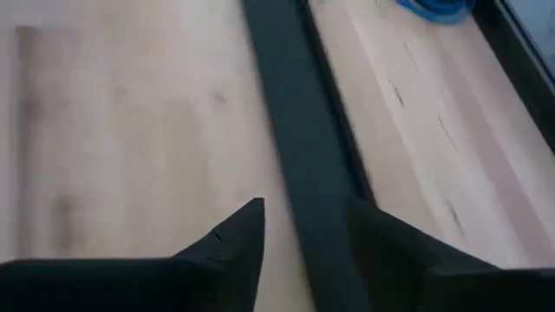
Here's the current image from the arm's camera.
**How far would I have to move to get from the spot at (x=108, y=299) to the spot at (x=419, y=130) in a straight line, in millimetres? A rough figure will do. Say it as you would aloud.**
two hundred eight millimetres

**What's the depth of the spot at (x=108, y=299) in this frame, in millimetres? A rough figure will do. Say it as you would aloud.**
thirty-seven millimetres

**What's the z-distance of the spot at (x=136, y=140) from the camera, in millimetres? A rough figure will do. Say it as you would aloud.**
one hundred forty-five millimetres

